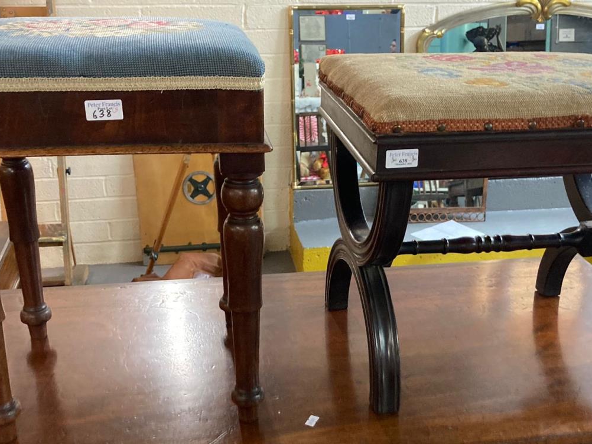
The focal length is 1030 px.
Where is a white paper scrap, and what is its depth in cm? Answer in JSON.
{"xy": [446, 231], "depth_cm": 233.0}
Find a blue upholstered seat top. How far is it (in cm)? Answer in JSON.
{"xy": [88, 56], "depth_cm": 116.3}
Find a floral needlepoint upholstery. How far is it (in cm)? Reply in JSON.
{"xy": [519, 91], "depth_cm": 122.3}
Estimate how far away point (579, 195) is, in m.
1.531
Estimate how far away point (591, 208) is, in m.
1.509
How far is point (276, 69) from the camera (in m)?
2.299
